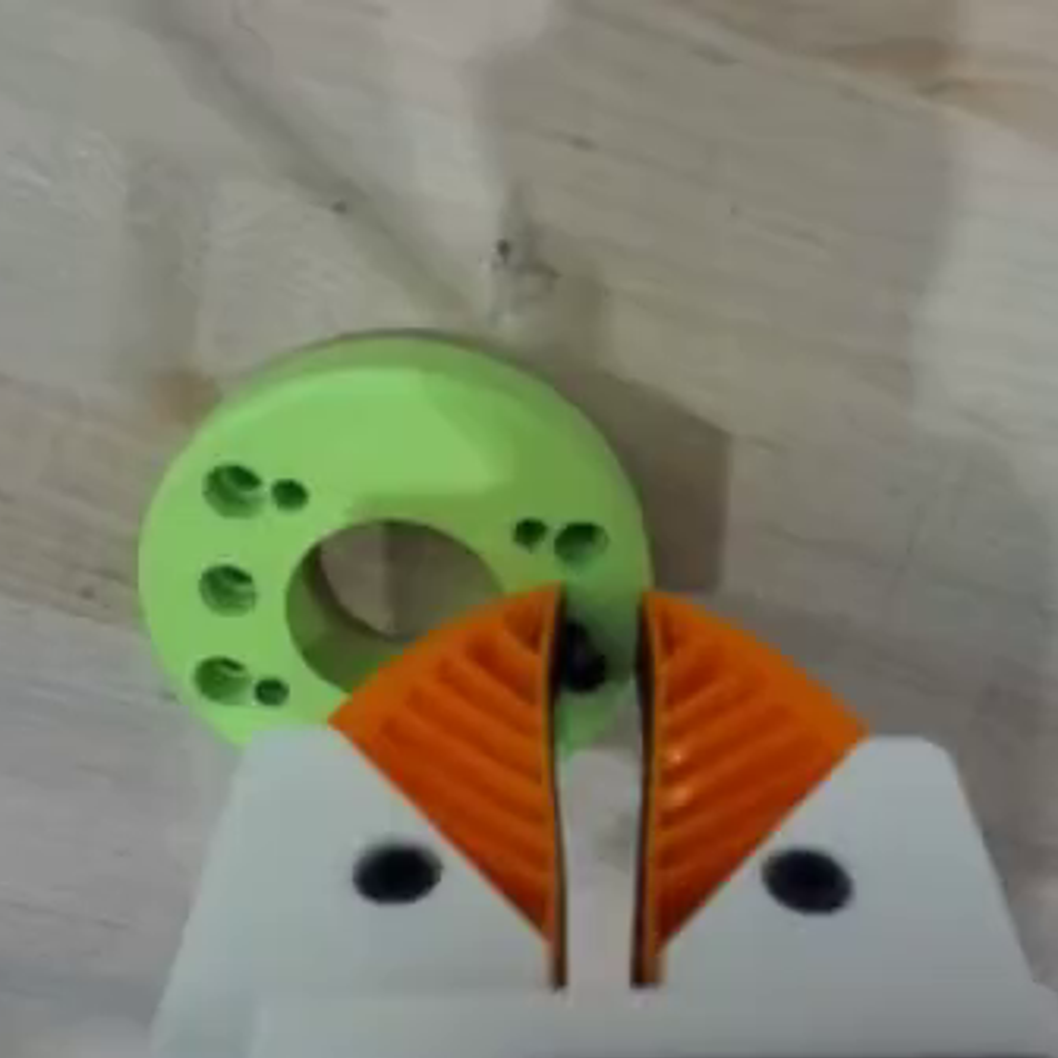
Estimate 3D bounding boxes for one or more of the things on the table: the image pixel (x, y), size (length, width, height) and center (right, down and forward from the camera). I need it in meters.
green plastic ring: [467, 445]; [0.085, 0.071, 0.023]; [-0.022, 0.000, 0.204] m

